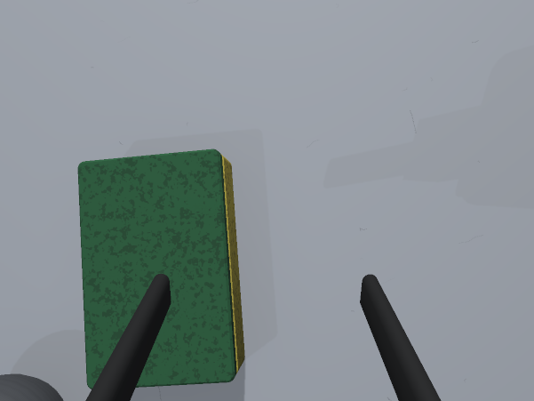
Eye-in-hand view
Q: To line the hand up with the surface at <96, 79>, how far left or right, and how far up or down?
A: left by 0.091 metres; up by 0.057 metres
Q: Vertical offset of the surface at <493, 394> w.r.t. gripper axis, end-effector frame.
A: down by 0.083 metres
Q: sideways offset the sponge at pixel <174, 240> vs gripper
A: left by 0.041 metres
